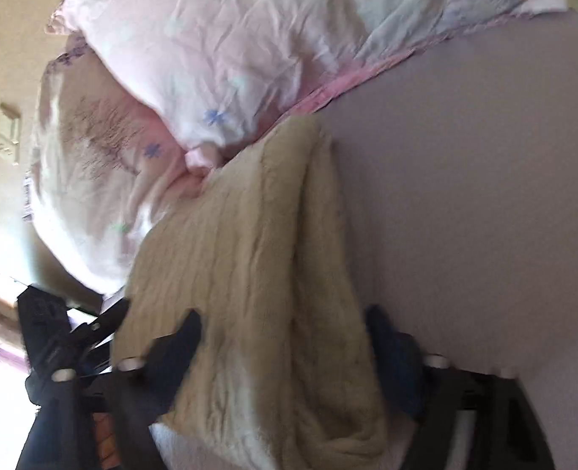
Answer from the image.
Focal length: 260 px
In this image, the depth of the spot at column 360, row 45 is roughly 6.6 inches.
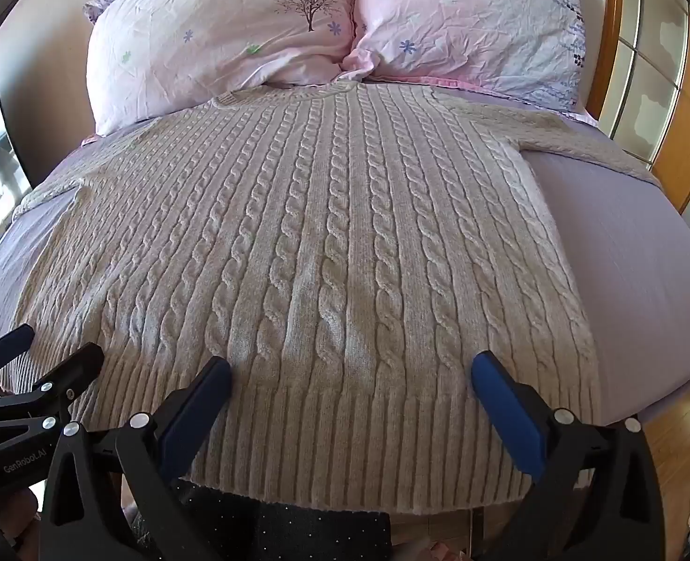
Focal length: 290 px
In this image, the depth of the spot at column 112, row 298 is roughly 5.3 inches.
